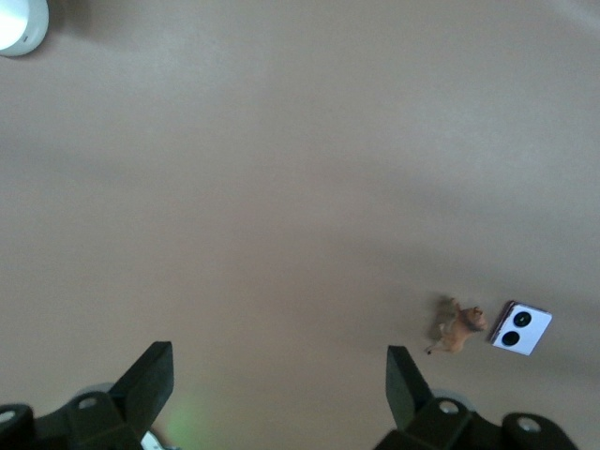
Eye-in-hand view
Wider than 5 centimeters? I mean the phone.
yes
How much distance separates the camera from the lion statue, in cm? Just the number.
57.8
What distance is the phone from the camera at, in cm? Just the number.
61.6
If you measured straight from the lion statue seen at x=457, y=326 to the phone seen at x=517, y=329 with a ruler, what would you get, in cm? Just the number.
12.8
